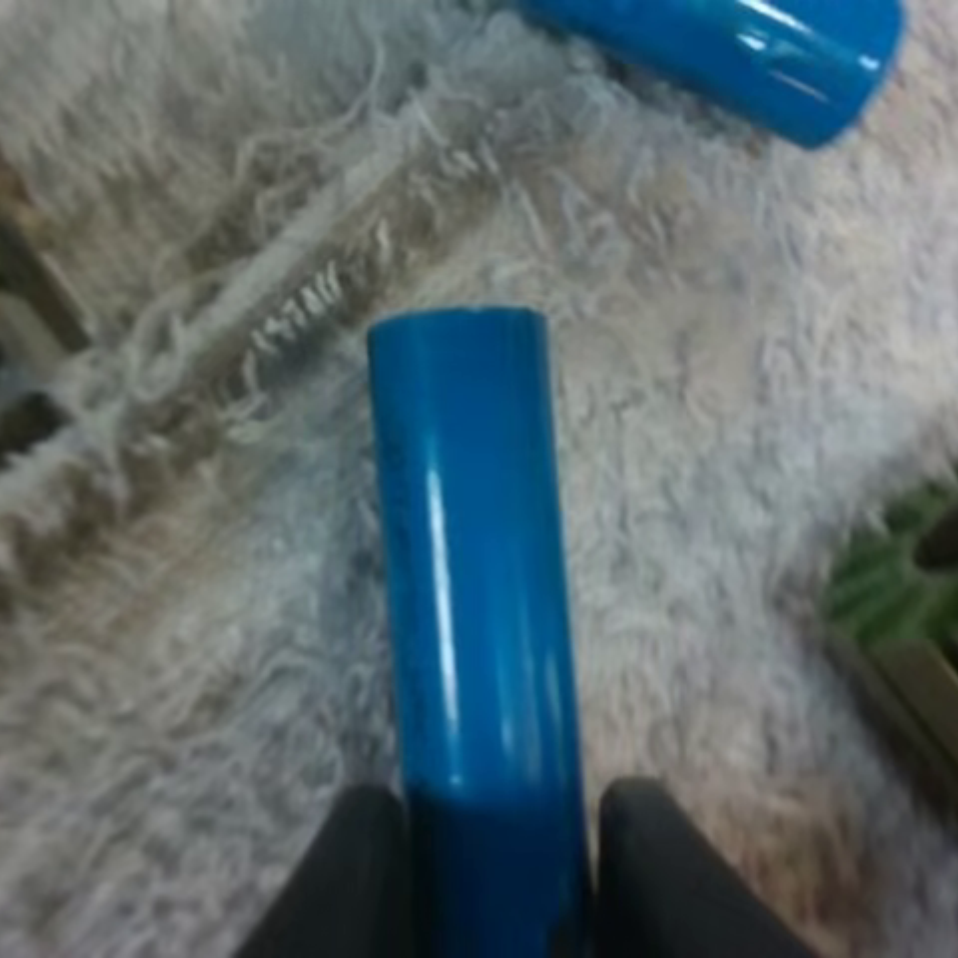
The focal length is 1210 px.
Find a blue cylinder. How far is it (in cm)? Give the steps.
Location: (460, 378)
Opposite edges: (393, 642), (568, 628)
Apparent size = sqrt((568 - 393)**2 + (642 - 628)**2) = 176 px
True size ~ 1.5 cm
Distance = focal length * true size / apparent size = 1210 * 1.5 / 176 = 10.3 cm
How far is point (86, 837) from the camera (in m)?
0.124
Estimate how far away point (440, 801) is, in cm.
10.0
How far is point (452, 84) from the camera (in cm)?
13.3
